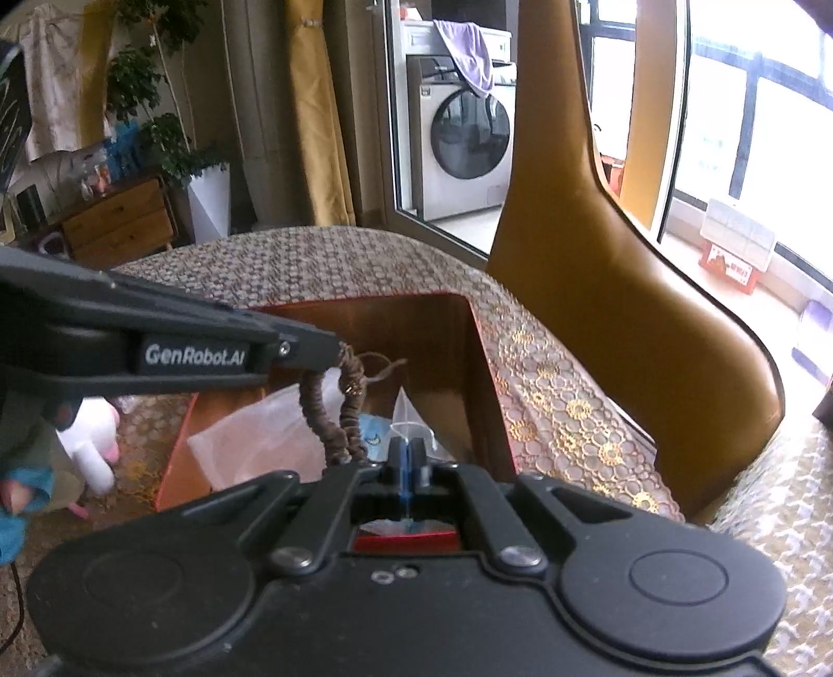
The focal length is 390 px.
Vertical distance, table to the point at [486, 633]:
0.148 metres
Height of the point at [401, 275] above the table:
0.000 metres
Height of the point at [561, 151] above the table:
0.097 metres
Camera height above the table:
0.209 metres
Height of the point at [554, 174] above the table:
0.056 metres
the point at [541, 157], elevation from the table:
0.078 metres
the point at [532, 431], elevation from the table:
0.000 metres
